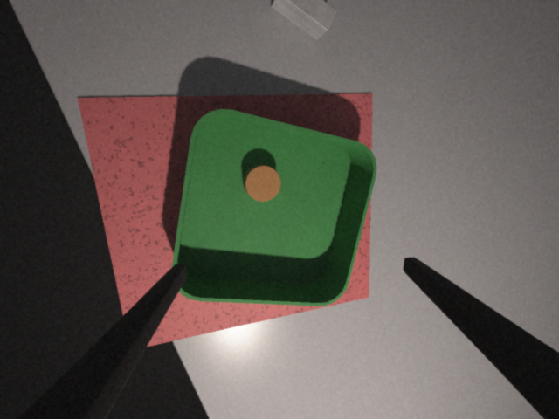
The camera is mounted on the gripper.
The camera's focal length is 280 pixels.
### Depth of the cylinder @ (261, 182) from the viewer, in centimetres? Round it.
37 centimetres

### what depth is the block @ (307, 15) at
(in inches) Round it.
13 inches

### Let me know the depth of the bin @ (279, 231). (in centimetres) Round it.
42 centimetres

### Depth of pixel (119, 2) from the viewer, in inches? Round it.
12 inches

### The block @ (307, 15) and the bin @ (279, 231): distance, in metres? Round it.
0.28 metres

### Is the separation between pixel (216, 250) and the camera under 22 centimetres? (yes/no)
no

